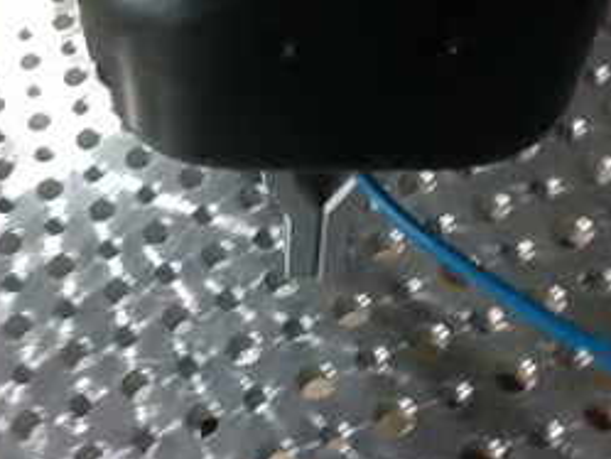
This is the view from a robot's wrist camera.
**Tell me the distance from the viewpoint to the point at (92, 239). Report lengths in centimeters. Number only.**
20.9

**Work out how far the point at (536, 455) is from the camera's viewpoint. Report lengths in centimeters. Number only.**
16.3

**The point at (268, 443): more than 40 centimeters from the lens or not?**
No

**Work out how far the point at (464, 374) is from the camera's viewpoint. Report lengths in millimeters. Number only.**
174

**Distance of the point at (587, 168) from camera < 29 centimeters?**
Yes

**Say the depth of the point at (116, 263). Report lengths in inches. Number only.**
8.0

